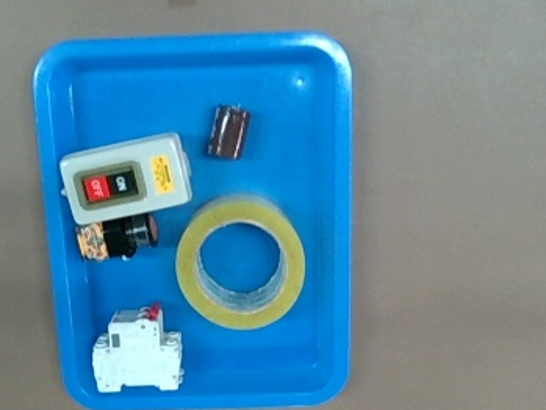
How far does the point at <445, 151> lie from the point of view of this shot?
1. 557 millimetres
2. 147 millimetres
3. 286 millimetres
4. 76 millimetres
1
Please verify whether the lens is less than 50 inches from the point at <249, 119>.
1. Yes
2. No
1
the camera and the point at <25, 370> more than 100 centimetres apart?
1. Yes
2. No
2
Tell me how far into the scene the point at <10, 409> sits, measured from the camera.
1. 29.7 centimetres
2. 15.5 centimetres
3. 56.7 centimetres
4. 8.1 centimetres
3
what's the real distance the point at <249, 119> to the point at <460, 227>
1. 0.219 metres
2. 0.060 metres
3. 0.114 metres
1
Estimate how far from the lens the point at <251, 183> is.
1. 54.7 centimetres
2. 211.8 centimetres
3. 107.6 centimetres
1
